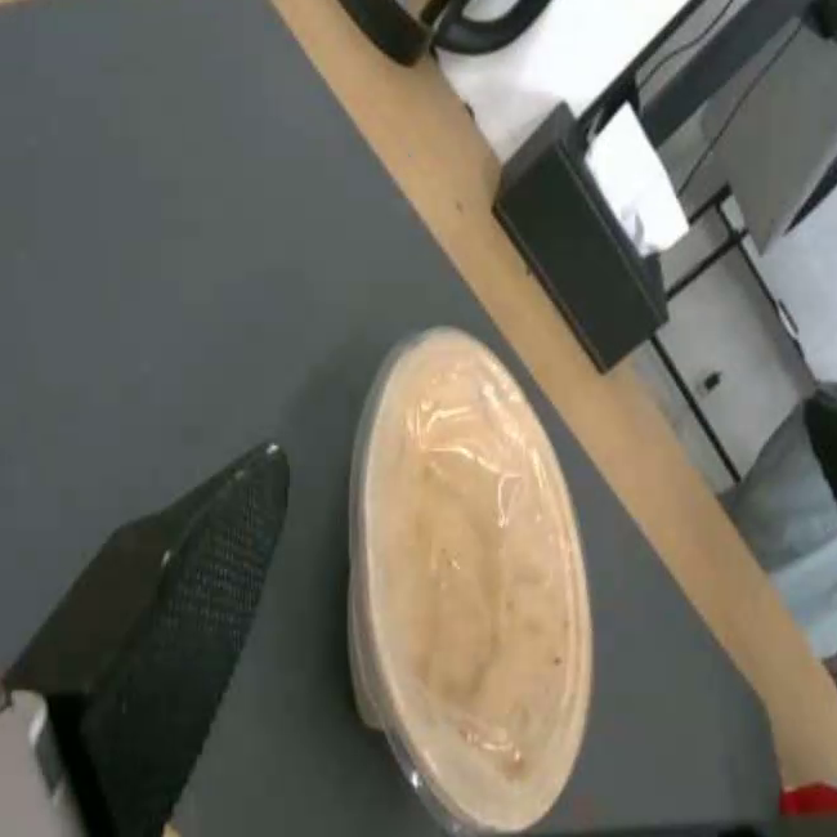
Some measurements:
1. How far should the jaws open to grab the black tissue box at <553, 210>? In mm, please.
96 mm.
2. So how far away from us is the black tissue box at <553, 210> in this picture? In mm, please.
641 mm.
